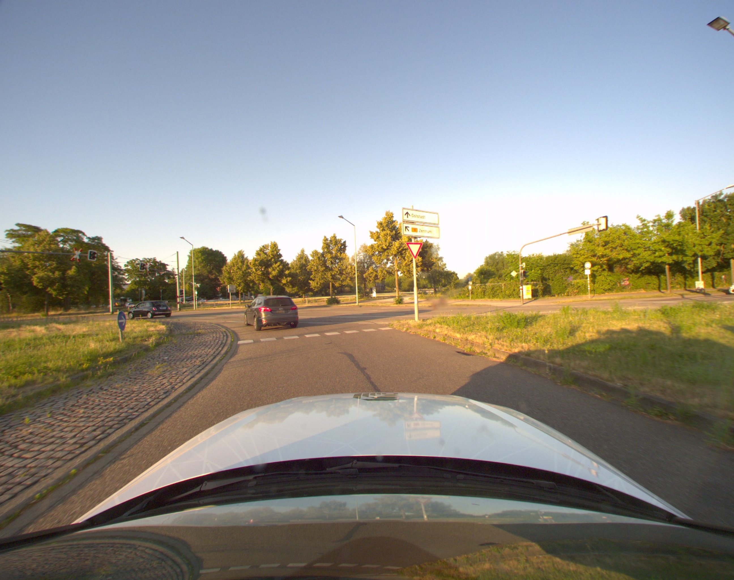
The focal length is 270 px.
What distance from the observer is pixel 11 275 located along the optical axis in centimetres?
3465

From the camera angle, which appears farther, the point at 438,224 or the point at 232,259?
the point at 232,259

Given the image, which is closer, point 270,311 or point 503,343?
point 503,343

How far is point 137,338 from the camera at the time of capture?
8.93 metres

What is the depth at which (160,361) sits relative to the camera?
624cm

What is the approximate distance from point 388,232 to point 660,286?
112ft

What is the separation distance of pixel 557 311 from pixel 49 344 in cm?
1769

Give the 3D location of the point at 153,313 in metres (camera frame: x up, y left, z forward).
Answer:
(-2.00, 17.83, 22.36)

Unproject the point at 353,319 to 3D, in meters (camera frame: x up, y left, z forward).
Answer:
(-1.76, 1.05, 15.84)

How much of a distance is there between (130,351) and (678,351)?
11501 millimetres

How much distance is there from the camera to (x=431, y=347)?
7257 millimetres

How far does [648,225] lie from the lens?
27.4 m

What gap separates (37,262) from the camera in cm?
3525

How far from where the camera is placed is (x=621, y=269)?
32451mm

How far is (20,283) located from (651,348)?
59.1m

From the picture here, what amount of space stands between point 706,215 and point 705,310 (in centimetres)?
3175

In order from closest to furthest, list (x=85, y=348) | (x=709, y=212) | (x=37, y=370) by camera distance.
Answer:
(x=37, y=370)
(x=85, y=348)
(x=709, y=212)

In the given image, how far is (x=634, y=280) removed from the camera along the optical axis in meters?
32.8

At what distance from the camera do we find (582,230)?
1971 cm

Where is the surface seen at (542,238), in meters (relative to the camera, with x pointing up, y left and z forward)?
(4.05, -14.15, 22.72)

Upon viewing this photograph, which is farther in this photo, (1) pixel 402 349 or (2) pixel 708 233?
(2) pixel 708 233

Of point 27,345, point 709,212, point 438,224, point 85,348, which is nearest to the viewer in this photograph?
point 85,348

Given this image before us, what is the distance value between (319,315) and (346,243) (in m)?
19.6
